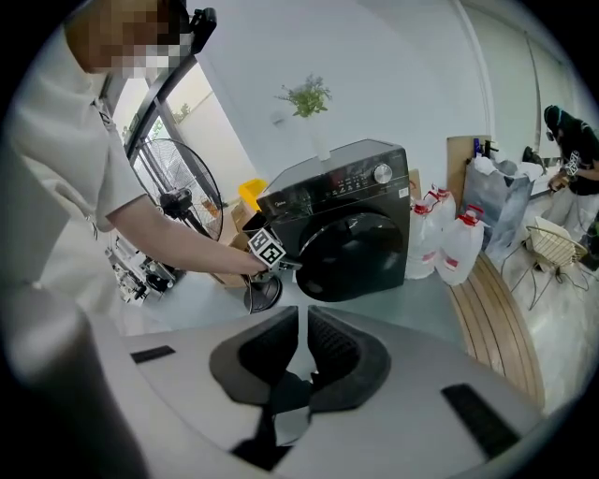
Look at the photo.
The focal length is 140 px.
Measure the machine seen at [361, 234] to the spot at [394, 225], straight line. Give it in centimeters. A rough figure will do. 13
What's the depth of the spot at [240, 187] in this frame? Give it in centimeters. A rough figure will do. 128
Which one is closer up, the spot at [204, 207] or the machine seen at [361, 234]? machine seen at [361, 234]
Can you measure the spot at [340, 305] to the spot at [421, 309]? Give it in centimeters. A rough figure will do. 53
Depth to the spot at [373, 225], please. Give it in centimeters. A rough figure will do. 52
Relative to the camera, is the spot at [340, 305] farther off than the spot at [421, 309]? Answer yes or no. Yes
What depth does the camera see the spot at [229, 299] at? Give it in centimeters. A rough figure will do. 142
